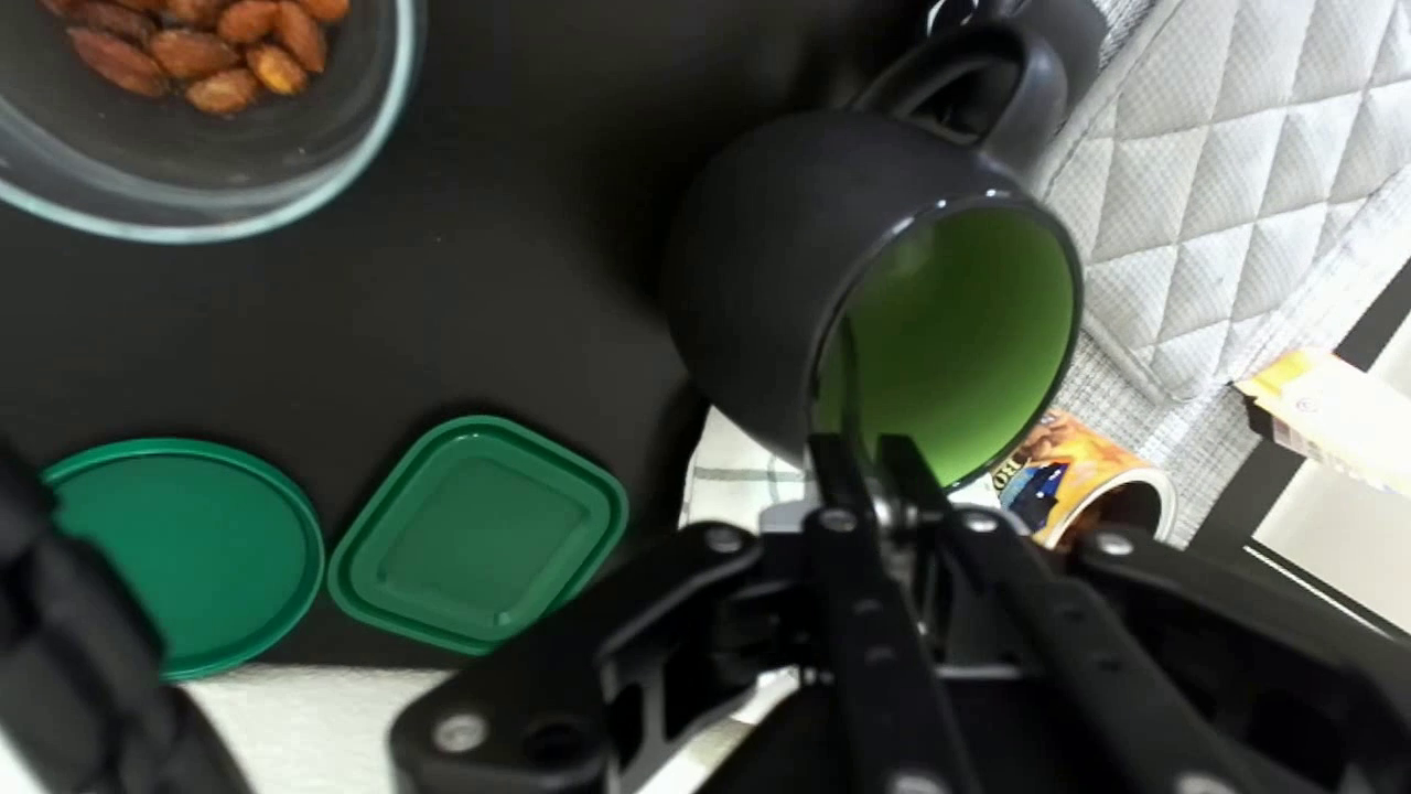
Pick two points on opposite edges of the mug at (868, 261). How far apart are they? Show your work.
Actual size ≈ 11.0 cm
Opposite edges: (662, 278), (1072, 246)
Size in the image = √((1072 − 662)² + (278 − 246)²) = 411 px
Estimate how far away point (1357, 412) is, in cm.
42.8
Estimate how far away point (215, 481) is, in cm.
24.7
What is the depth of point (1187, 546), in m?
0.509
